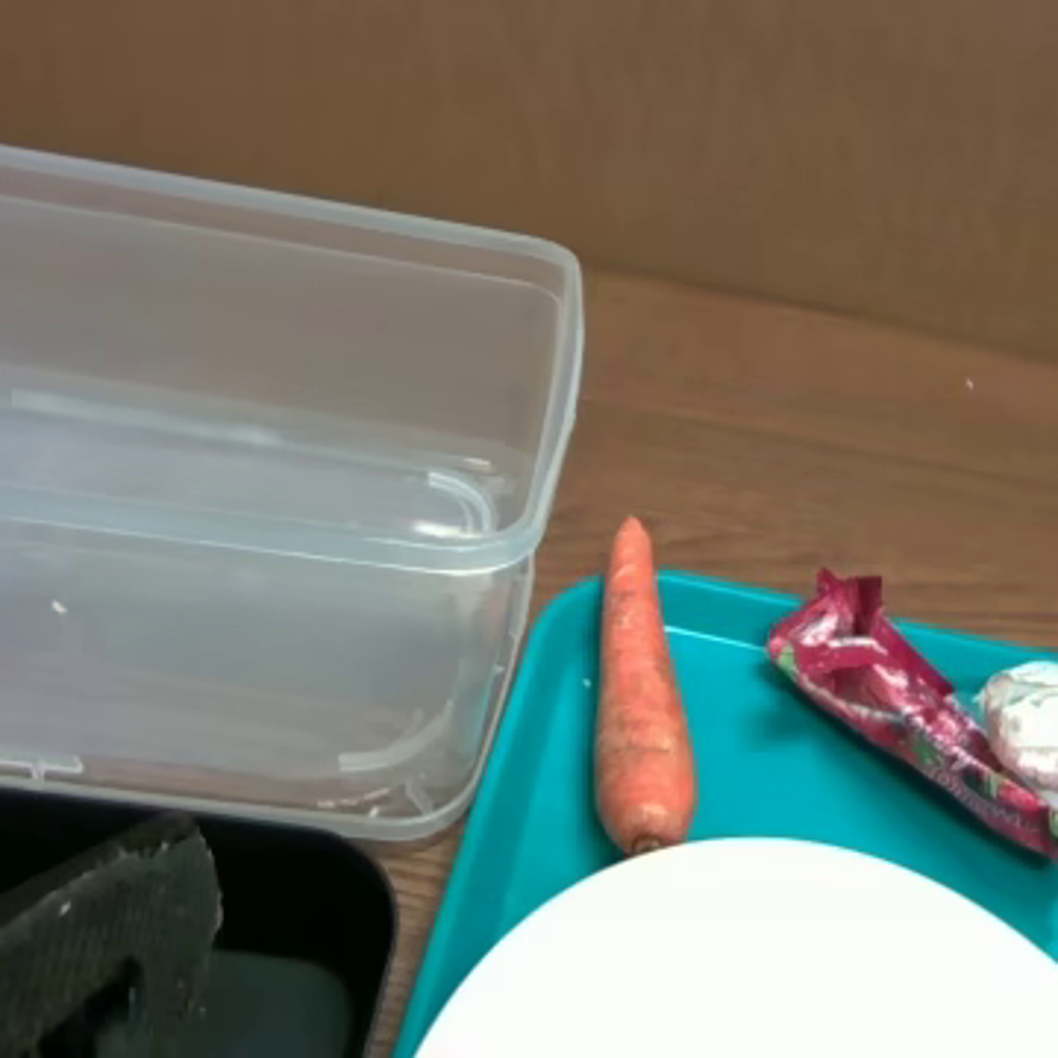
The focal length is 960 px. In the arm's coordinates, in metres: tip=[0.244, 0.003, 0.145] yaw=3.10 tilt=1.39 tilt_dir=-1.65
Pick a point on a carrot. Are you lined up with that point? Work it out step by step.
Carrot: at (642, 692)
Where the gripper would land if lowered vertically: below the picture
Gap right in the picture ≈ 0.016 m
Gap up in the picture ≈ 0.145 m
Picture right, in the arm's axes = (cos(yaw), sin(yaw)) = (cos(3.10), sin(3.10)) = (-0.999, 0.042)
Picture up, in the arm's axes = (-sin(yaw), cos(yaw)) = (-0.042, -0.999)
Move = gap right · picture right + gap up · picture up = 0.016 · (-0.999, 0.042) + 0.145 · (-0.042, -0.999) = (-0.022, -0.144) m
New position = tip + move = (0.244, 0.003) + (-0.022, -0.144) = (0.222, -0.141) m
Length of the move = √((-0.022)² + (-0.144)²) = 0.146 m
Lined up (within 0.02 m)? 0.146 ≥ 0.02, so no
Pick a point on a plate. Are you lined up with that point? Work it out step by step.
Plate: at (759, 956)
Where the gripper would land if lowered vertically: below the picture
Gap right in the picture ≈ 0.051 m
Gap up in the picture ≈ 0.072 m
Picture right, in the arm's axes = (cos(yaw), sin(yaw)) = (cos(3.10), sin(3.10)) = (-0.999, 0.042)
Picture up, in the arm's axes = (-sin(yaw), cos(yaw)) = (-0.042, -0.999)
Move = gap right · picture right + gap up · picture up = 0.051 · (-0.999, 0.042) + 0.072 · (-0.042, -0.999) = (-0.054, -0.070) m
New position = tip + move = (0.244, 0.003) + (-0.054, -0.070) = (0.190, -0.067) m
Length of the move = √((-0.054)² + (-0.070)²) = 0.088 m
Lined up (within 0.02 m)? 0.088 ≥ 0.02, so no
